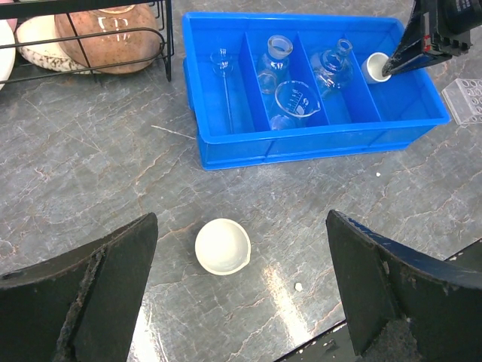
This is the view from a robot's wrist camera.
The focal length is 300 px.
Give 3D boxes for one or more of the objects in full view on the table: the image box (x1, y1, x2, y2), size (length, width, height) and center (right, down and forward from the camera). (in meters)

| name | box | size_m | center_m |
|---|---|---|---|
| white round dish | [195, 219, 251, 275] | [0.063, 0.062, 0.022] | [-0.022, 0.080, 0.355] |

